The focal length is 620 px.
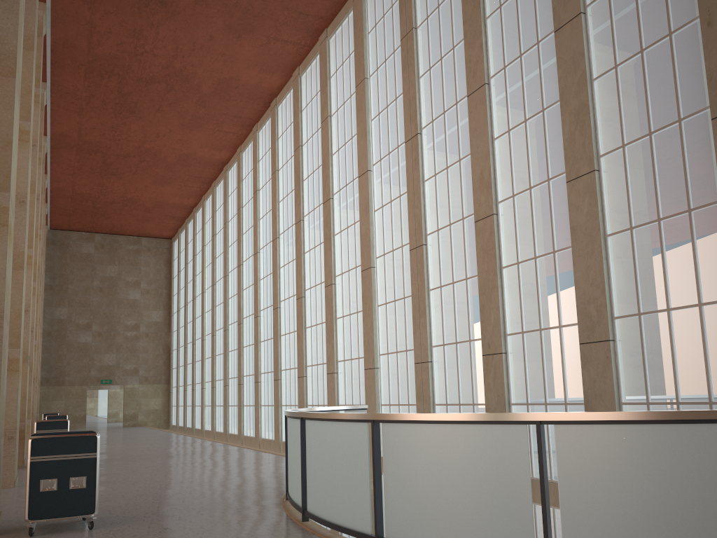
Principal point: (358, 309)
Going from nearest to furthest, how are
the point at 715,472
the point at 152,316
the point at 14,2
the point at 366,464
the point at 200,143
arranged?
the point at 715,472, the point at 366,464, the point at 14,2, the point at 200,143, the point at 152,316

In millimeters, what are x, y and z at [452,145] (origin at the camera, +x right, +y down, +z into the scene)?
(2673, -4661, 17588)

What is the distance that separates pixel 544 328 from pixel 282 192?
64.1ft

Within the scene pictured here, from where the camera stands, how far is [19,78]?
465 inches

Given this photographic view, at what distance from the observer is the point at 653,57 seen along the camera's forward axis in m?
11.7

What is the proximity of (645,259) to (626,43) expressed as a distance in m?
4.38

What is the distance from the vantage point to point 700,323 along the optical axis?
10647mm

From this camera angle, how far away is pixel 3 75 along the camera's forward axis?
1072 centimetres

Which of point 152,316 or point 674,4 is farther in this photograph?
point 152,316

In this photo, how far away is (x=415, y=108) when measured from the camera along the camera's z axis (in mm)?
19215

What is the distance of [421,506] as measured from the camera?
24.1 ft

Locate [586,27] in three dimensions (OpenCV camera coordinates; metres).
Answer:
(4.85, -6.00, 13.20)

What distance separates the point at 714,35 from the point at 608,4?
2.91 m

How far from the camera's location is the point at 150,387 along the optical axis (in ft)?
184

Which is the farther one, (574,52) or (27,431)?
(27,431)

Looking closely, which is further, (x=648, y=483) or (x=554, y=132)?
(x=554, y=132)

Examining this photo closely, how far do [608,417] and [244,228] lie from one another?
32674 millimetres

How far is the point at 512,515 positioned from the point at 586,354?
23.2ft

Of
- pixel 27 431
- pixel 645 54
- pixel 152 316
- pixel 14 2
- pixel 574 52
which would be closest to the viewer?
pixel 14 2

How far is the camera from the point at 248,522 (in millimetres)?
10224

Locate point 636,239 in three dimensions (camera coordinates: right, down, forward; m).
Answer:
(5.35, -1.35, 11.91)

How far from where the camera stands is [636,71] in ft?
39.5

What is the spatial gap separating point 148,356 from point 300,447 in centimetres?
4969
